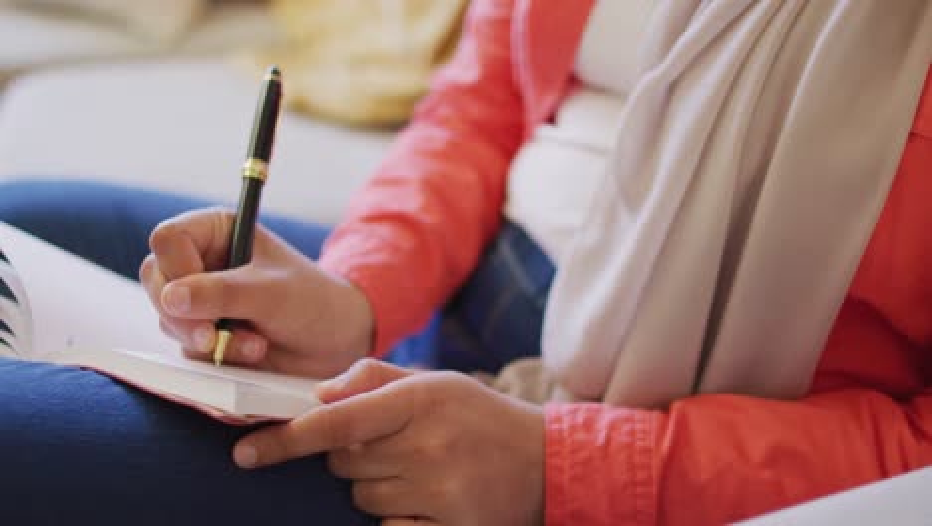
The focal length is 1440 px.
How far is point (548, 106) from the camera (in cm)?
76.1
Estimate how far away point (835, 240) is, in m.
0.61
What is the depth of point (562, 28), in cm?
72.0
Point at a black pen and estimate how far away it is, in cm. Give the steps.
Position in the image: (249, 190)
Edges: (218, 361), (273, 66)
Size in pixels = √((273 - 218)² + (361 - 66)²) = 300 px
Real size ≈ 13.5 cm
Distance from the camera = focal length · real size / size in pixels = 1440 · 13.5 / 300 = 64.8 cm
